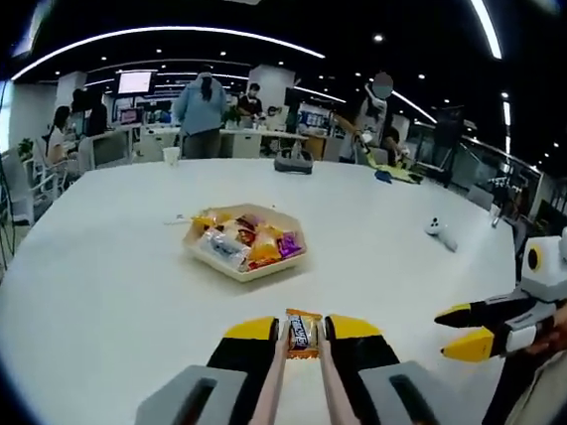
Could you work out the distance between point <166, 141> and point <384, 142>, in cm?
~238.1 cm.
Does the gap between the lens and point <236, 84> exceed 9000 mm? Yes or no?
No.
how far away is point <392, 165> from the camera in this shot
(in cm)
~164.2 cm.
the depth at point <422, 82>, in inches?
~127.5 in.
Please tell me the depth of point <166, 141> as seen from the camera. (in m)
~2.157 m.
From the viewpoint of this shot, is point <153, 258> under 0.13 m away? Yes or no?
No.
